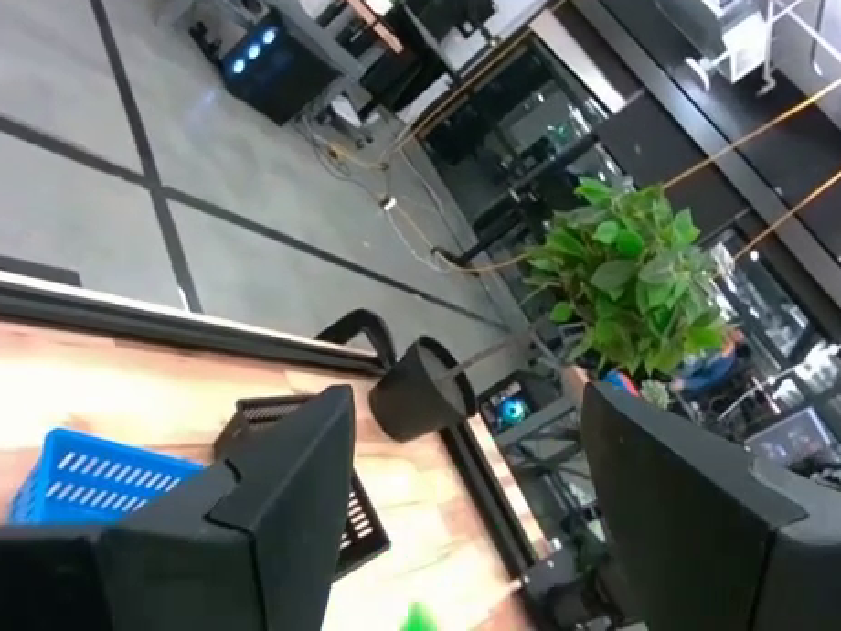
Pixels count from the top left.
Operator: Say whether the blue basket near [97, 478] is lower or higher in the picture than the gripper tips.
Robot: Lower.
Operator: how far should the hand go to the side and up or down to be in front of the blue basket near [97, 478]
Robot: 0.202 meters left and 0.163 meters down.
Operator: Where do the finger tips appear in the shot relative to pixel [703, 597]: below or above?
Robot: Above.
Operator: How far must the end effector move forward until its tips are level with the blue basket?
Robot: Approximately 0.201 meters.
